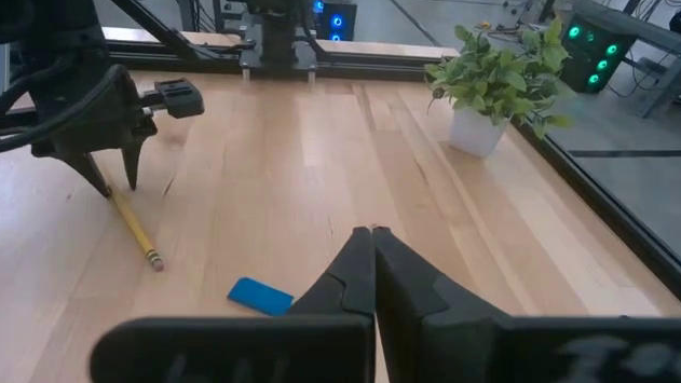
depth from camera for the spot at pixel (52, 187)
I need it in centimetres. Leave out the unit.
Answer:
34.8
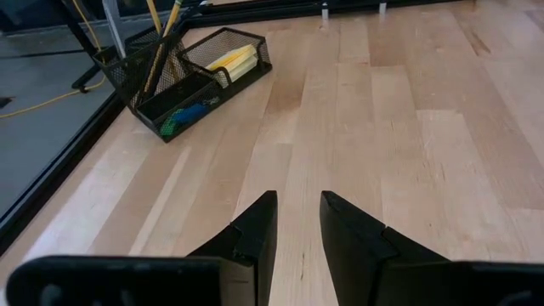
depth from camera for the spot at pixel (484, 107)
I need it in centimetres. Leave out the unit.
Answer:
31.1
